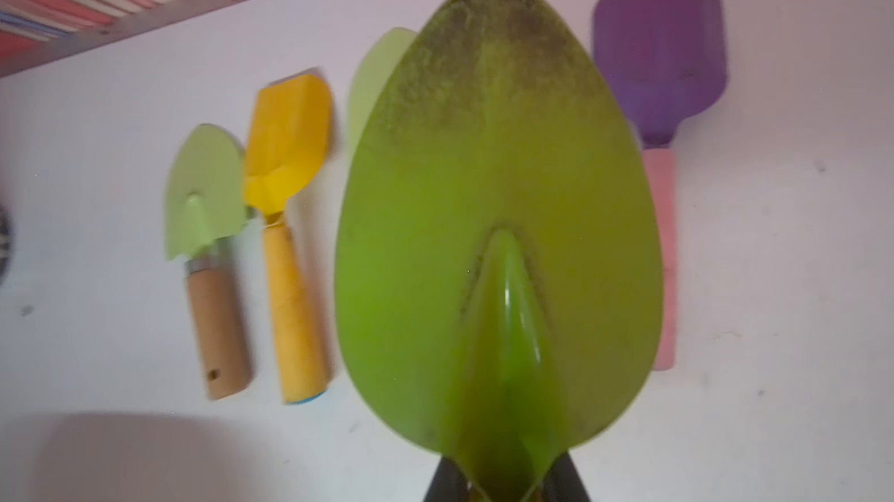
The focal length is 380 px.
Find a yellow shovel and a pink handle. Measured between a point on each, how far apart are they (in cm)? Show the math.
Yellow shovel: pixel (288, 134), depth ≈ 24.6 cm
Pink handle: pixel (659, 160), depth ≈ 18.7 cm
Offset in the image plane ≈ 21.6 cm
Depth offset = 24.6 − 18.7 = 5.9 cm
Distance = √(offset in the image plane² + depth offset²) = √(21.6² + 5.9²) = 22.4 cm
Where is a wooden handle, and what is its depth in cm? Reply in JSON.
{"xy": [303, 372], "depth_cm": 23.0}
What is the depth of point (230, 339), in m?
0.25
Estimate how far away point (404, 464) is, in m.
0.23
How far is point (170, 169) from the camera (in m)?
0.30
